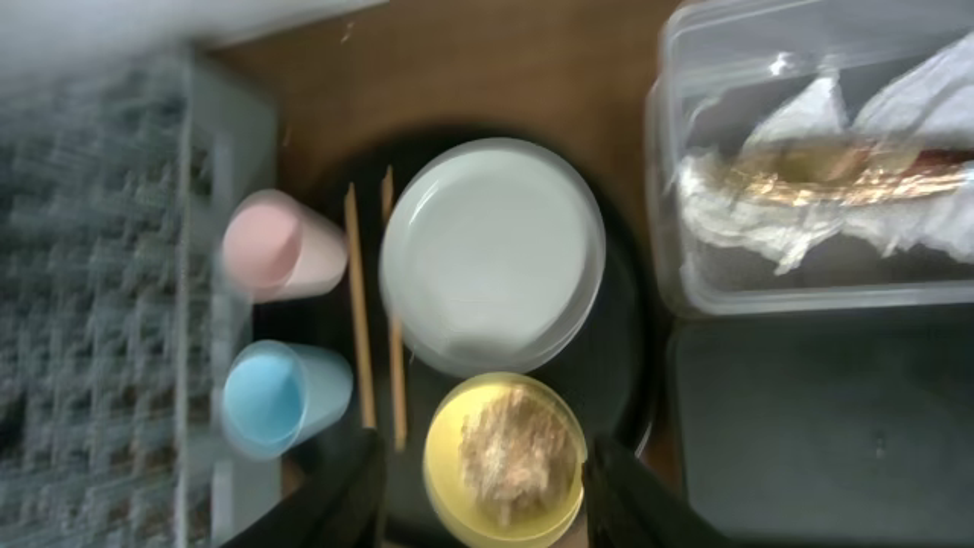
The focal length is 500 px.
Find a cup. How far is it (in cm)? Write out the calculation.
Pixel: (289, 381)
Endpoints: (222, 394), (344, 411)
Apparent size = sqrt((344 - 222)^2 + (411 - 394)^2) = 123 px
Actual size ≈ 9.7 cm
Depth = focal length * actual size / apparent size = 500 * 9.7 / 123 = 39.4 cm
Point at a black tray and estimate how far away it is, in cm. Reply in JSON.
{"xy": [603, 373], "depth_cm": 38.1}
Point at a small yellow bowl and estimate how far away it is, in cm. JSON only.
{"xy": [454, 495], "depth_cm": 37.8}
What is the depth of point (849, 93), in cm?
35.3
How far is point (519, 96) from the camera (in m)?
0.433
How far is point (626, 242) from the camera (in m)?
0.388
